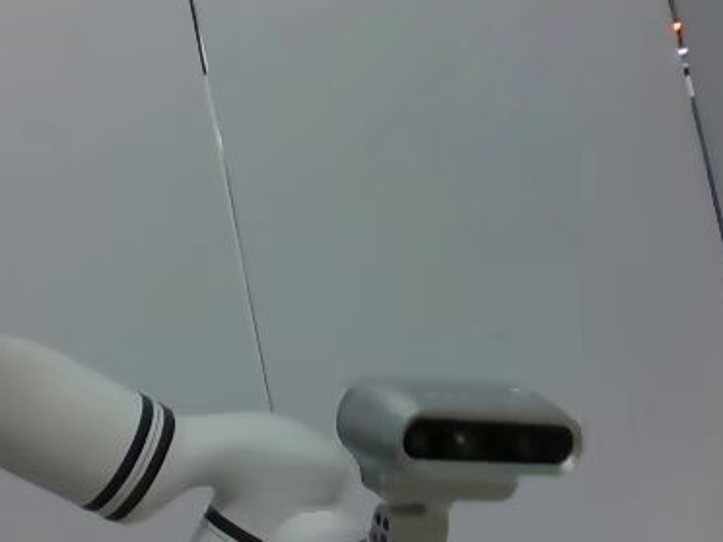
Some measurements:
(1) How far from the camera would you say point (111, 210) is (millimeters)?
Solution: 903
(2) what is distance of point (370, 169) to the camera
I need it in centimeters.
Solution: 94.8
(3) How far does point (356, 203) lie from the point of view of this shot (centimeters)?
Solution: 94.4
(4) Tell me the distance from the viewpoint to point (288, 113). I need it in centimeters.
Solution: 93.9
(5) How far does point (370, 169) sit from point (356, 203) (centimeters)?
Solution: 3.0
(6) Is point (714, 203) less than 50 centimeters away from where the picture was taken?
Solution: no
